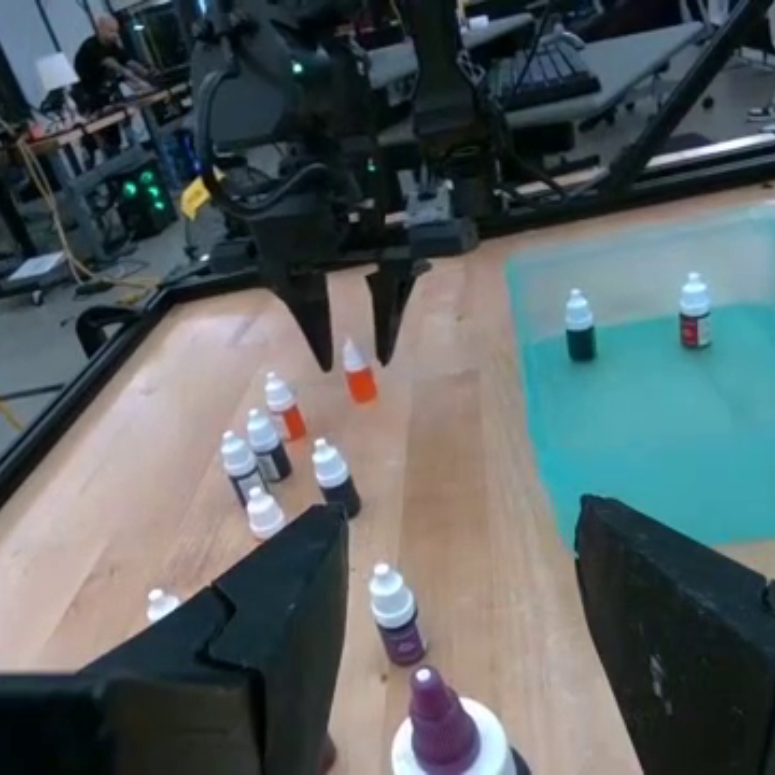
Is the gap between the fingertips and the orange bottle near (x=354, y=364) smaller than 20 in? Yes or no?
yes
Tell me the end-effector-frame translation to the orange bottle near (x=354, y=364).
left 1.5 in, down 3.7 in, forward 14.9 in
